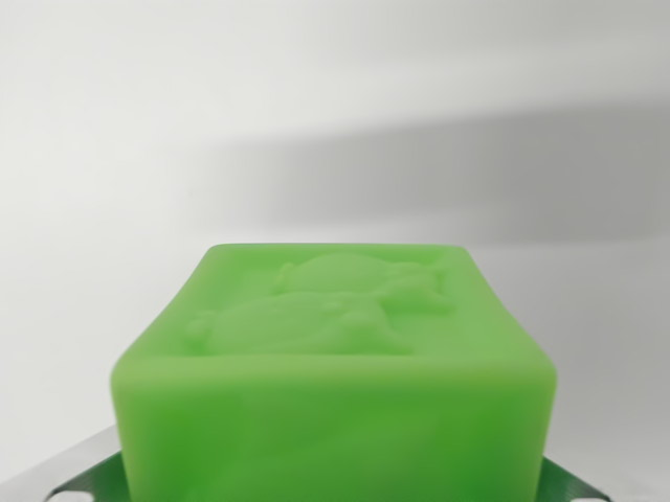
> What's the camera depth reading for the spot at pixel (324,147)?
0.245 meters
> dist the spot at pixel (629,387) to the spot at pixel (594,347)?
0.031 meters
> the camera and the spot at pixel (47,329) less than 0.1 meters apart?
no
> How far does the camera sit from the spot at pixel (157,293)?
0.265 meters
